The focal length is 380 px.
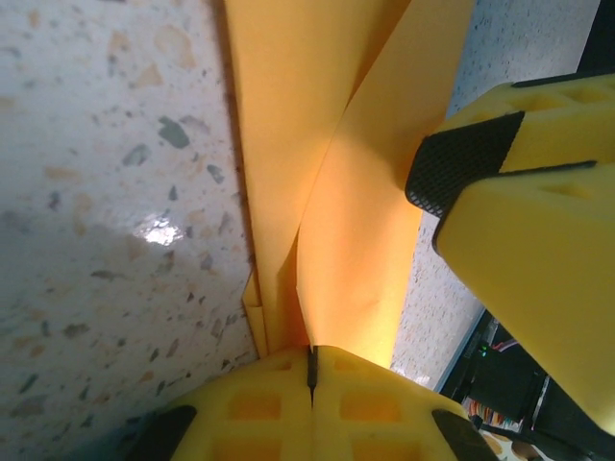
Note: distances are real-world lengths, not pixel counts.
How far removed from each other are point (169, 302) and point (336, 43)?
0.05 metres

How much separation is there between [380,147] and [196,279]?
0.165 ft

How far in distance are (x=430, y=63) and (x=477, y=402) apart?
0.42 metres

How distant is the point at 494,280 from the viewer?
0.199 ft

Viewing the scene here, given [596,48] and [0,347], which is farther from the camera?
[596,48]

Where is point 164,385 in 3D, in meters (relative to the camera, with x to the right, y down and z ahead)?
(-0.024, 0.026, 0.062)

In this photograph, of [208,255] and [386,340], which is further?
[386,340]

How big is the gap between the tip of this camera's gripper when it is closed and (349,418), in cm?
2.6

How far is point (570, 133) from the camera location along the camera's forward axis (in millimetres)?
76

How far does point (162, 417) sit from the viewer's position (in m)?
0.06

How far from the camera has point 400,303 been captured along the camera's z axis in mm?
124

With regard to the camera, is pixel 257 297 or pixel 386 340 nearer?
pixel 257 297

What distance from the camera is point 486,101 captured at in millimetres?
88

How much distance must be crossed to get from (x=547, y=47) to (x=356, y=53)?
25.1 cm

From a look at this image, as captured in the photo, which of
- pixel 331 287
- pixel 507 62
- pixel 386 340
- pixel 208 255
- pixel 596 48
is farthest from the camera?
pixel 596 48

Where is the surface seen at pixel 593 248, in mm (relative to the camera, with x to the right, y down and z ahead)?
(38, 2, 50)

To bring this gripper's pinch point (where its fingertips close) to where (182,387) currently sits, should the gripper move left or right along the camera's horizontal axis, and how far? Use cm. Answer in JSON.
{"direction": "left", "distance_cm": 2.3}

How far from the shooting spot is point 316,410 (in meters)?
0.06

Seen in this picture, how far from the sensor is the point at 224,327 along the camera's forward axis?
0.229 feet

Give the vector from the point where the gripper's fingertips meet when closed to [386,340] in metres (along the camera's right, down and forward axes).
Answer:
(0.026, 0.003, 0.033)

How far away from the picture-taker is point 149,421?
62 millimetres

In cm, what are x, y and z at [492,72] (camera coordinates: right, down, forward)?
(8.1, -6.9, 16.2)

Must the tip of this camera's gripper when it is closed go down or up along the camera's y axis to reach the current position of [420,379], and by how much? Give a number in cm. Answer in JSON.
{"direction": "down", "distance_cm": 6.7}

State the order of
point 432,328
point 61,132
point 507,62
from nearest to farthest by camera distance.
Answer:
point 61,132
point 507,62
point 432,328

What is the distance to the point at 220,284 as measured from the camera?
0.07 meters

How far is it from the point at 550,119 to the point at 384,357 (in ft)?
0.29

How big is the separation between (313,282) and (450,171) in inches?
1.50
